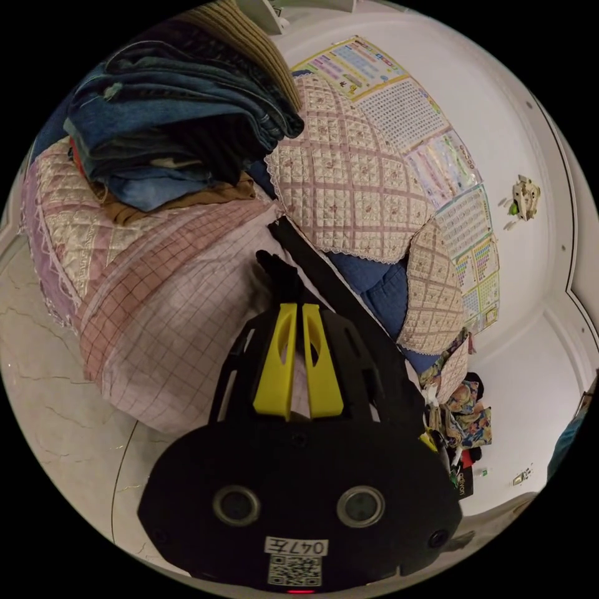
Say which is more distant from the camera: the spot at pixel (x=287, y=458) or the spot at pixel (x=246, y=152). Answer: spot at pixel (x=246, y=152)
Guess how far the spot at pixel (x=424, y=260) is from the lens. Report lengths in cm. Number only. Answer: 105.0
Is the gap between the camera and the spot at pixel (x=180, y=370) smaller than 50 cm? Answer: yes
distance from camera to the spot at pixel (x=340, y=249)? Report lengths in cm. Number only. Answer: 90.1
Range to the spot at pixel (x=239, y=302)? Report lengths in cm. Number only. Answer: 34.0
How far is the spot at pixel (x=287, y=458) away from the spot at pixel (x=380, y=297)? Report lengths in cm. Number only. Answer: 125.2
